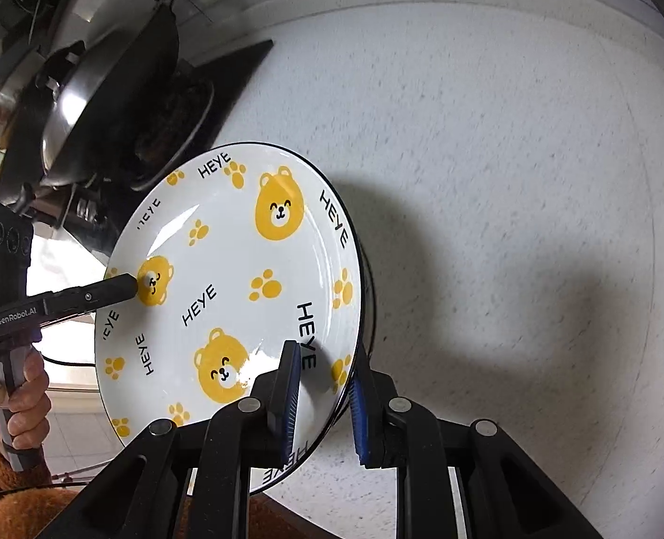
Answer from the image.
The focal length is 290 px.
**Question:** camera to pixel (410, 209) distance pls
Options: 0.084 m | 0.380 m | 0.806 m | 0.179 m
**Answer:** 0.179 m

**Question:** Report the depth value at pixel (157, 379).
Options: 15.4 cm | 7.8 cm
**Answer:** 15.4 cm

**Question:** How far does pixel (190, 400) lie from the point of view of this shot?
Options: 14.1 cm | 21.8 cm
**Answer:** 14.1 cm

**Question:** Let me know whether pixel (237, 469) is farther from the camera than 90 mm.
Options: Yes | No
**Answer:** No

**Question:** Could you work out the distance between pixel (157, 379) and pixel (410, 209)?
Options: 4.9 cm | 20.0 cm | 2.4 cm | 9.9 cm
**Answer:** 20.0 cm

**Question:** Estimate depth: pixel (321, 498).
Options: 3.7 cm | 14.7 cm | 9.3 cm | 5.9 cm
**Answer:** 14.7 cm

